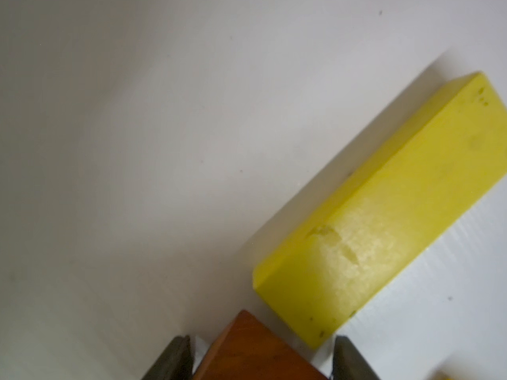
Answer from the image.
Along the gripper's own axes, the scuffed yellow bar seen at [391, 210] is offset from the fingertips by 1.5 inches right, 2.0 inches up and 0.3 inches forward.
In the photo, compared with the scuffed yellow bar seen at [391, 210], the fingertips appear lower.
